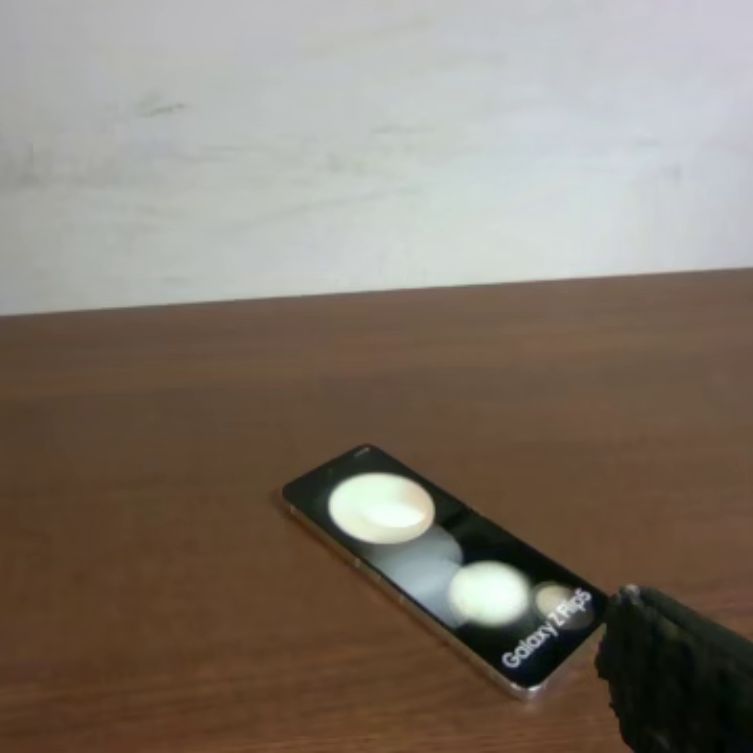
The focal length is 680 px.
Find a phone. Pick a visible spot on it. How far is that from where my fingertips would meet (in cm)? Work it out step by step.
Where the fingertips would meet: at (295, 618), depth ≈ 9.5 cm
Phone: at (507, 605), depth ≈ 30.7 cm
Forward = object depth − fingertip depth = 30.7 − 9.5 = 21.2 cm
Right of the fingertips ≈ 9.4 cm
Down from the fingertips ≈ 6.9 cm
Total distance = √(forward² + right² + down²) = √(21.2² + 9.4² + 6.9²) = 24.2 cm
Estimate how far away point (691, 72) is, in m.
0.568
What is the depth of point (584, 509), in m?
0.369
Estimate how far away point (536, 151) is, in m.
0.589
